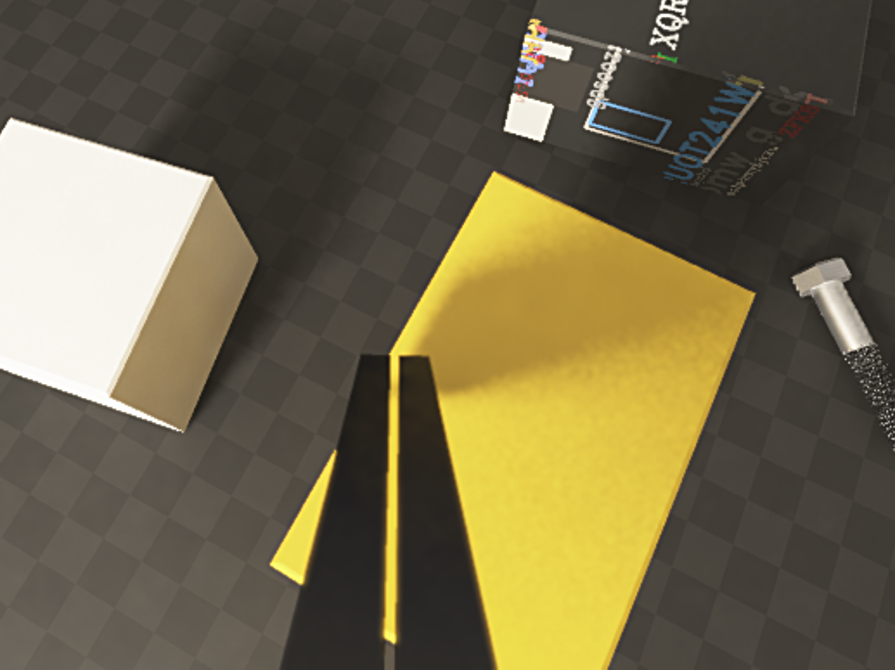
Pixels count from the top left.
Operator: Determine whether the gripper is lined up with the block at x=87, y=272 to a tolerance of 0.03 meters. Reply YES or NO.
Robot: NO
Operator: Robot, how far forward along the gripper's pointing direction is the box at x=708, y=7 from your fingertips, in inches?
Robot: ~4.2 inches
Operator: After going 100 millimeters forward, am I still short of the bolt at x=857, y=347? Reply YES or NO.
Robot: NO
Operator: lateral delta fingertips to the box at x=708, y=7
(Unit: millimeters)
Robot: 75 millimeters to the right
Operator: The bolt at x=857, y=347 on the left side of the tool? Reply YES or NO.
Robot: NO
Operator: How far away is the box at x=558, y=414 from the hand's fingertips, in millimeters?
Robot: ~22 millimeters
